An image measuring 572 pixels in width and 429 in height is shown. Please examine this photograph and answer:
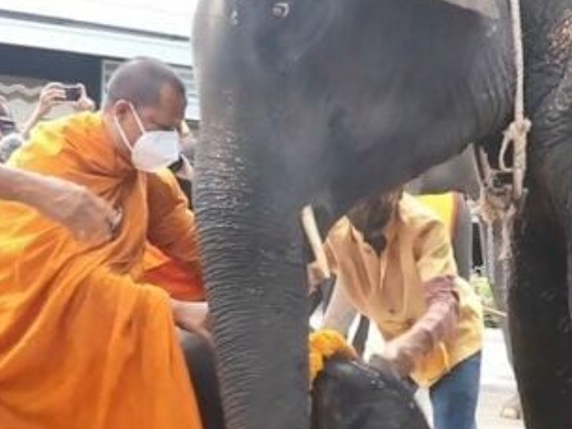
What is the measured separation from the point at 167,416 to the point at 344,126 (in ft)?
3.10

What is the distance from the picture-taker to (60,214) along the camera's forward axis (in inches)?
118

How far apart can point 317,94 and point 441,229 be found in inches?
51.8

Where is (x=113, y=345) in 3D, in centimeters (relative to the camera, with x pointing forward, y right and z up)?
(350, -44, -33)

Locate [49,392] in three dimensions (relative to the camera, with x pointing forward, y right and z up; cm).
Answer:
(350, -60, -45)

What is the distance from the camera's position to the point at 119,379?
3.51 m

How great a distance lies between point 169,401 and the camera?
138 inches

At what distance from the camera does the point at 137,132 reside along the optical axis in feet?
11.9

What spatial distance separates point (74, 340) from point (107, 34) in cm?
1665

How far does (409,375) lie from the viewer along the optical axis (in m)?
4.10

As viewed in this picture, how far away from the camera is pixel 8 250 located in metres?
3.56

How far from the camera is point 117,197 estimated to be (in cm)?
371

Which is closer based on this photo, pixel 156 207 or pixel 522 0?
pixel 522 0

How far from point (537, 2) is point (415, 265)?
52.2 inches

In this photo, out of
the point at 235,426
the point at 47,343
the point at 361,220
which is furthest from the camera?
the point at 361,220

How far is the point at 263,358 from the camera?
2899 millimetres

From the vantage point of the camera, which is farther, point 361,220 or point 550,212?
point 361,220

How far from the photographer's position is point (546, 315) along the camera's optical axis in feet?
11.9

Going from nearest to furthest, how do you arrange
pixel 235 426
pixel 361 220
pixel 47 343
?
pixel 235 426
pixel 47 343
pixel 361 220

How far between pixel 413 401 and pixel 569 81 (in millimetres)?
1039

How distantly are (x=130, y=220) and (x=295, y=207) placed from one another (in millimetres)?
933

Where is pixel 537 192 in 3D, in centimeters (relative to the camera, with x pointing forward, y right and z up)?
(315, 56, 5)
